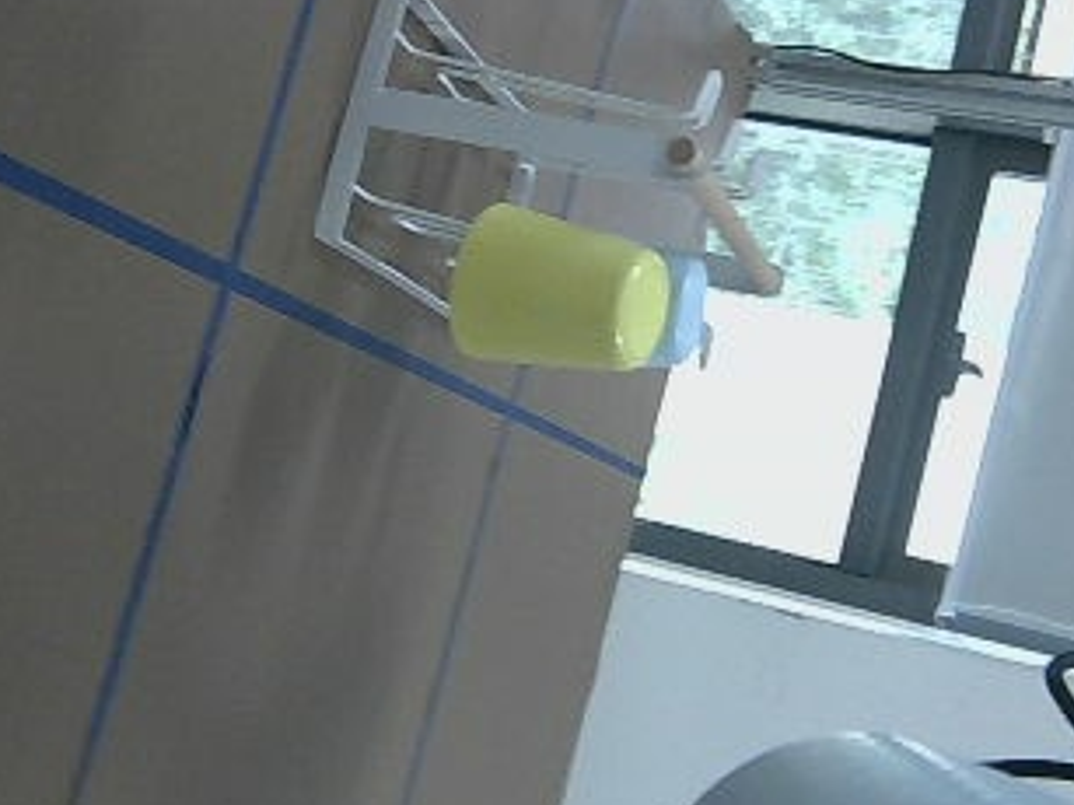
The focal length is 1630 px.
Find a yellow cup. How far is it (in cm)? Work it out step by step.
Location: (550, 295)
Edges: (540, 365), (580, 224)
Apparent size = sqrt((580 - 540)**2 + (365 - 224)**2) = 147 px
Physical size ~ 7.5 cm
Distance = focal length * physical size / apparent size = 1630 * 7.5 / 147 = 83.2 cm
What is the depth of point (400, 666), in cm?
122.0
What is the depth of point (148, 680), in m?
0.81
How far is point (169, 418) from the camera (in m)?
0.77
